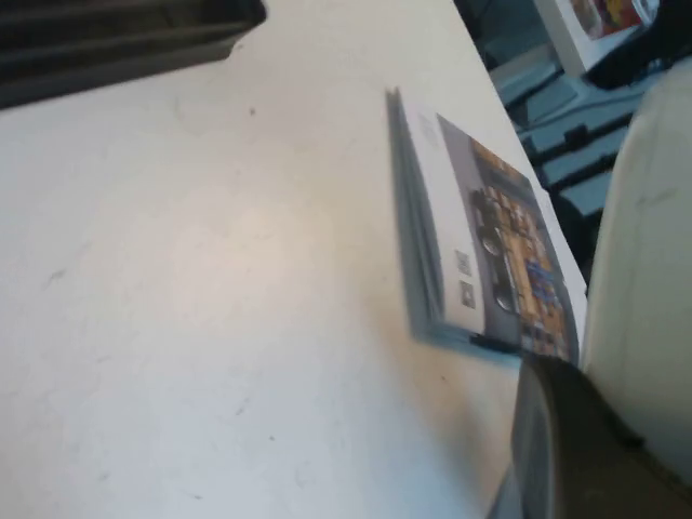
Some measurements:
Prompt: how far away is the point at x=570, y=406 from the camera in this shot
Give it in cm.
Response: ~9.3 cm

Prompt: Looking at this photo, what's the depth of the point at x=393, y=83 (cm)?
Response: ~52.8 cm

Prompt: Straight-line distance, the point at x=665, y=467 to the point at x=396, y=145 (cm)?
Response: ~42.6 cm

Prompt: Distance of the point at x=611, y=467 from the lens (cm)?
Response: ~7.7 cm

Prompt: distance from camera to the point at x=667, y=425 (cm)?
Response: ~9.1 cm

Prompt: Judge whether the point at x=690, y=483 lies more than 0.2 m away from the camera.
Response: No

